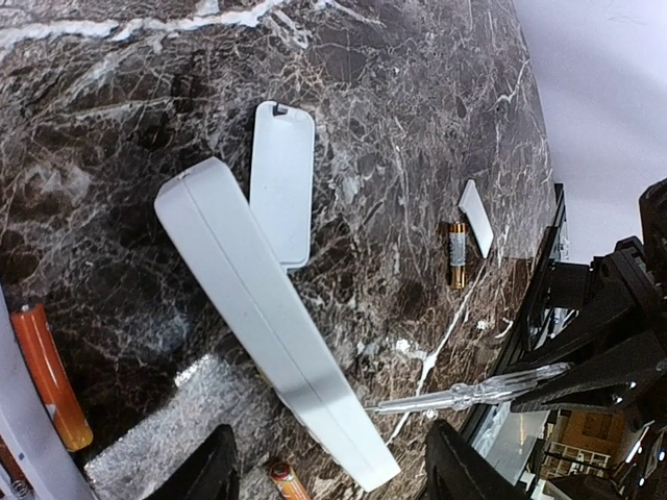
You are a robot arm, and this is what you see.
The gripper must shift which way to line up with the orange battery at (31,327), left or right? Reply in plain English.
In the photo, the orange battery at (31,327) is found to the left of the gripper.
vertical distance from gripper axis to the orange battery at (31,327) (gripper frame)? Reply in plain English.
In the wrist view, the vertical jog that puts the tool tip in line with the orange battery at (31,327) is 0.041 meters up.
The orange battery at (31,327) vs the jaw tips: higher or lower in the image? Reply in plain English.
The orange battery at (31,327) is higher in the image.
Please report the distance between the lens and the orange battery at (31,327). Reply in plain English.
The orange battery at (31,327) lies at roughly 0.068 meters from the camera.
